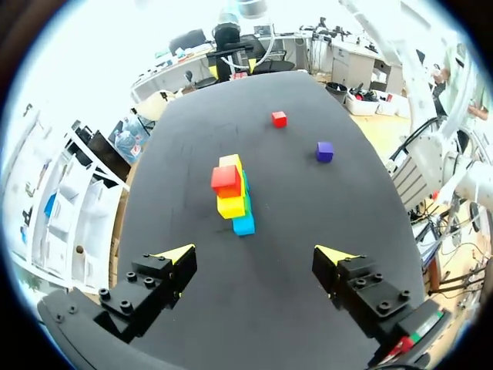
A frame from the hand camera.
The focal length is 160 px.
<question>If the picture were reflected across its vertical centre line, is the red cube near (226, 180) then to the left or right of the purple cube near (324, 148)?</question>
<answer>Right.</answer>
<question>To shift a zoomed-in viewing window from the yellow cube near (229, 207) over to the purple cube near (324, 148), would the window move right or left?</question>
<answer>Right.</answer>
<question>To focus on the yellow cube near (229, 207) instead of the purple cube near (324, 148), should a photographer set the lens nearer or farther?</question>
<answer>Nearer.</answer>
<question>Ranking the objects by how close they appear to the image's bottom edge, closest first, does the purple cube near (324, 148) rank above the yellow cube near (229, 207)?</question>
<answer>No.</answer>
